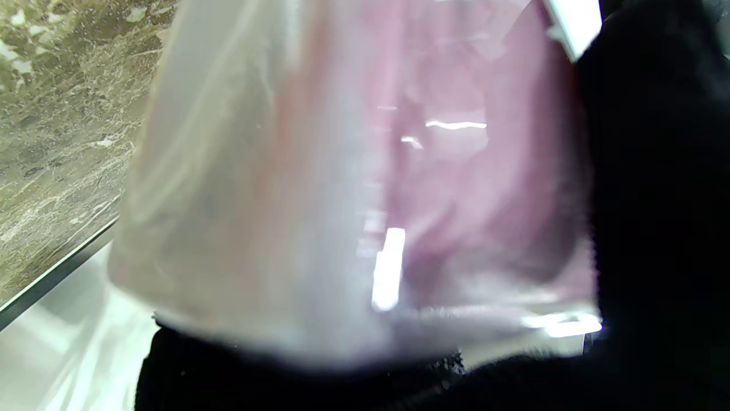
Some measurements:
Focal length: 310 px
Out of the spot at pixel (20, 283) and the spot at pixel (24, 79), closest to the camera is the spot at pixel (24, 79).
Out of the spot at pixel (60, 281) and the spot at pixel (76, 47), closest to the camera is the spot at pixel (76, 47).
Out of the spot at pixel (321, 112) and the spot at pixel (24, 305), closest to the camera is the spot at pixel (321, 112).
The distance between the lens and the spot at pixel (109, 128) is 0.267 meters.
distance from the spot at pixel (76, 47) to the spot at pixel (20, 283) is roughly 0.337 meters
